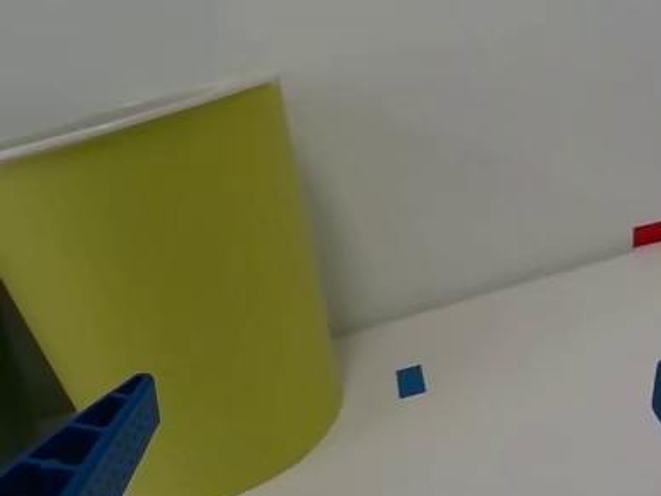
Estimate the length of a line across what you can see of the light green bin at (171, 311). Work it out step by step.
Real span ≈ 16.8 cm
Edge pixels: (33, 334), (318, 272)
Span in pixels = √((318 - 33)² + (334 - 272)²) = 292 px
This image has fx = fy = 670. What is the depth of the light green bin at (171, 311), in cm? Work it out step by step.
Distance = focal length · real span / span in pixels = 670 · 16.8 / 292 = 38.5 cm
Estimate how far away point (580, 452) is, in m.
0.360
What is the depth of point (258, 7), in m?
0.484
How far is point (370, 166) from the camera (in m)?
0.533
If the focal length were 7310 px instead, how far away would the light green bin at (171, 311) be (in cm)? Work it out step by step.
Distance = focal length · real span / span in pixels = 7310 · 16.8 / 292 = 420.6 cm
